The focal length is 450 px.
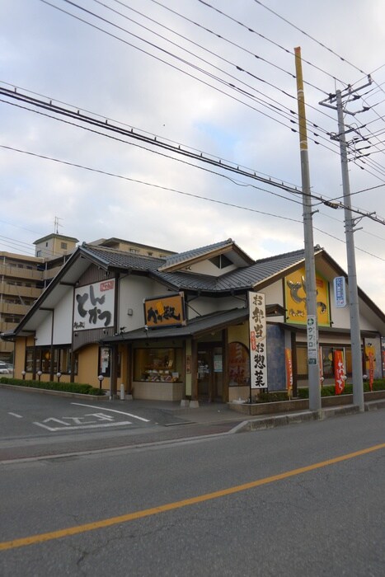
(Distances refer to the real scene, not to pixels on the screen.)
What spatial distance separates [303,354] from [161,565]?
59.5 ft

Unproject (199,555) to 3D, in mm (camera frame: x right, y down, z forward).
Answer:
(56, 2254, 3826)

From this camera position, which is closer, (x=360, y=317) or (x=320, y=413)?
(x=320, y=413)

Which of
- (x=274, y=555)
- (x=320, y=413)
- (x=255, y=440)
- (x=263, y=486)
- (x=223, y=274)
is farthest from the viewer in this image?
(x=223, y=274)

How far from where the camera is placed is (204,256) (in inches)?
823

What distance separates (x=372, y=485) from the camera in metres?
6.05

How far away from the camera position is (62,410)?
15.2 m

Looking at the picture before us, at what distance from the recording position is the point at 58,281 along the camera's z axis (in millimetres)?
22984

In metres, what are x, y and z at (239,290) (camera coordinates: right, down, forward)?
(1.89, 0.08, 18.27)

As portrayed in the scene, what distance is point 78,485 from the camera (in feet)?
20.3

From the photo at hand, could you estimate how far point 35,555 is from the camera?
386 cm

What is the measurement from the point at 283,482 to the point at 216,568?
2779 mm

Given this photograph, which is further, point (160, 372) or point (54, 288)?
point (54, 288)

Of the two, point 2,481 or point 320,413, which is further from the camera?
point 320,413

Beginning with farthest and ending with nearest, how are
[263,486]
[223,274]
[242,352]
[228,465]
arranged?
[223,274]
[242,352]
[228,465]
[263,486]

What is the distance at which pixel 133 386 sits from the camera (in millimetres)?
18859

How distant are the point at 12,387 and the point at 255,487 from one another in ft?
74.0

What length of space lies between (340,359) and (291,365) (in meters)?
3.55

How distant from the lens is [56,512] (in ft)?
16.3

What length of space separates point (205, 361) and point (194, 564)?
14258mm

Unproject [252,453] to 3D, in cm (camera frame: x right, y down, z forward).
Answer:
(111, 304, 835)

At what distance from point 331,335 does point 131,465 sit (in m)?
16.8

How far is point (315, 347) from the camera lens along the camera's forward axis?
47.5 ft
